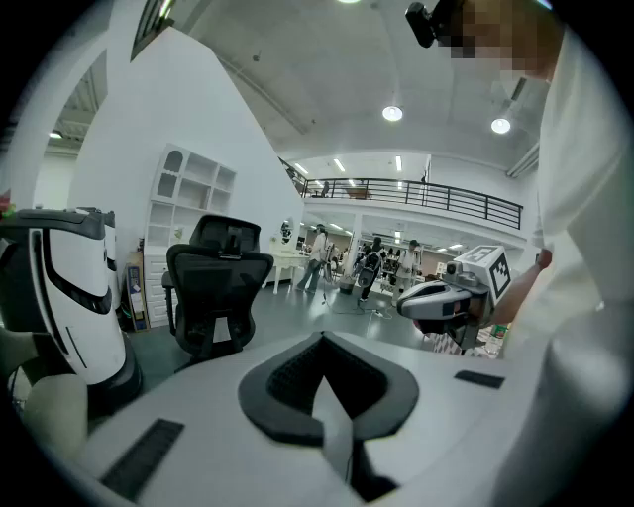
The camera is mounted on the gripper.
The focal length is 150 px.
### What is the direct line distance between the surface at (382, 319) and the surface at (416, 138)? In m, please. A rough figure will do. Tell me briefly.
About 5.5 metres.

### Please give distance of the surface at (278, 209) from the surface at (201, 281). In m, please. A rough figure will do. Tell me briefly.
Estimated: 2.6 metres.

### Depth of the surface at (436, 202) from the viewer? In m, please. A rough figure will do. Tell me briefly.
Approximately 3.8 metres.

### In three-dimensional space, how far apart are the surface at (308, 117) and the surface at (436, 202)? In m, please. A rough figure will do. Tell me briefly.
roughly 5.4 metres

